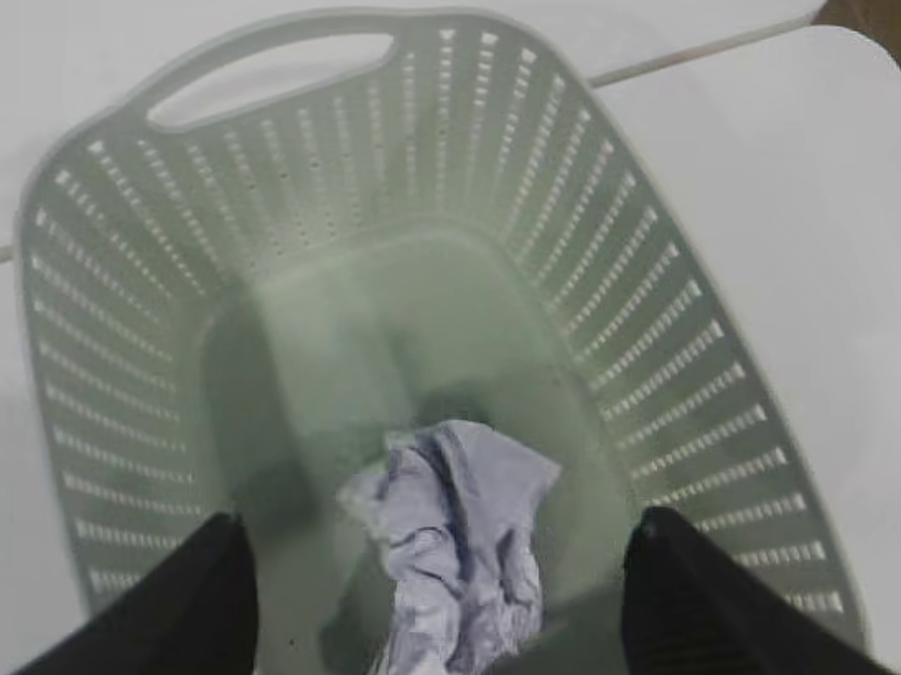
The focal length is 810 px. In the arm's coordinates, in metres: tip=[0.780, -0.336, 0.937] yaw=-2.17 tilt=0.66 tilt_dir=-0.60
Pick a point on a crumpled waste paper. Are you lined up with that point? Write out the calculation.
Crumpled waste paper: pixel (450, 577)
Going straight down, the gripper lands at: (431, 541)
Error right in the picture ≈ 0.005 m
Error up in the picture ≈ -0.009 m
Picture right, in the arm's axes = (cos(yaw), sin(yaw)) = (cos(-2.17), sin(-2.17)) = (-0.564, -0.826)
Picture up, in the arm's axes = (-sin(yaw), cos(yaw)) = (0.826, -0.564)
Move = error right × picture right + error up × picture up = 0.005 × (-0.564, -0.826) + (-0.009) × (0.826, -0.564) = (-0.010, 0.001) m
Goal = tip + move = (0.780, -0.336) + (-0.010, 0.001) = (0.770, -0.335) m
Distance to move = √((-0.010)² + 0.001²) = 0.010 m
Lined up (within 0.02 m)? 0.010 < 0.02, so yes
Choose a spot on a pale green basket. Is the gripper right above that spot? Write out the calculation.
Pale green basket: pixel (81, 247)
Going straight down, the gripper lands at: (431, 541)
Error right in the picture ≈ -0.093 m
Error up in the picture ≈ 0.077 m
Picture right, in the arm's axes = (cos(yaw), sin(yaw)) = (cos(-2.17), sin(-2.17)) = (-0.564, -0.826)
Picture up, in the arm's axes = (-sin(yaw), cos(yaw)) = (0.826, -0.564)
Move = error right × picture right + error up × picture up = -0.093 × (-0.564, -0.826) + 0.077 × (0.826, -0.564) = (0.116, 0.033) m
Goal = tip + move = (0.780, -0.336) + (0.116, 0.033) = (0.896, -0.303) m
Distance to move = √(0.116² + 0.033²) = 0.121 m
Lined up (within 0.02 m)? 0.121 ≥ 0.02, so no
